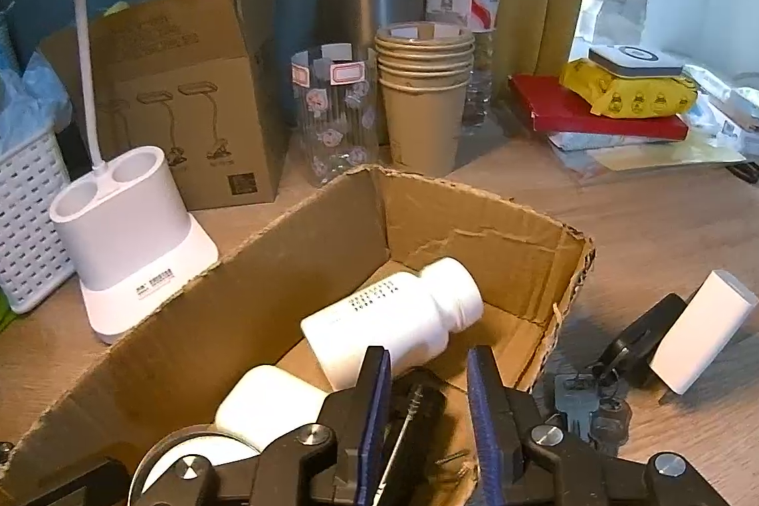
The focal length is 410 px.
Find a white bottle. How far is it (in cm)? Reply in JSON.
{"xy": [409, 314], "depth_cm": 16.8}
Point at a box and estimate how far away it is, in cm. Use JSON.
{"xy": [184, 80], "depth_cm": 22.5}
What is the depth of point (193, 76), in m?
0.225
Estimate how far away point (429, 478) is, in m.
0.152
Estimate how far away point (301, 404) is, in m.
0.157
